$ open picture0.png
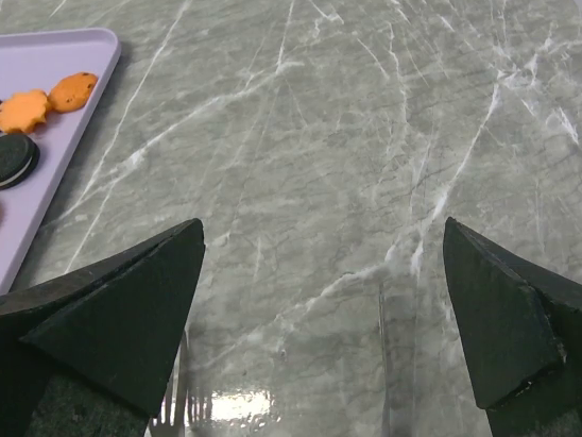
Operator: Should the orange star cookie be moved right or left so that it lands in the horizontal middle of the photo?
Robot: Right.
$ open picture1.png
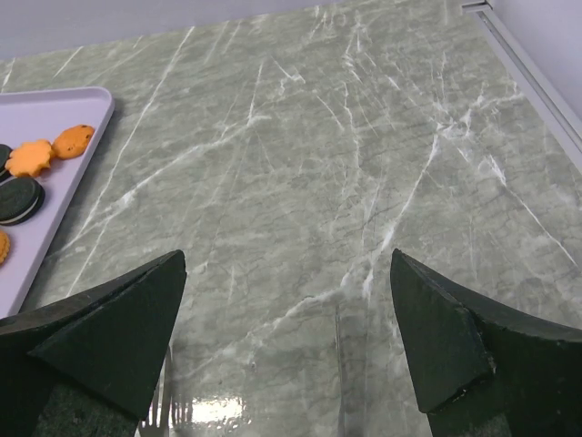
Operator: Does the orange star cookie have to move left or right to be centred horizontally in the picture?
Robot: Right.
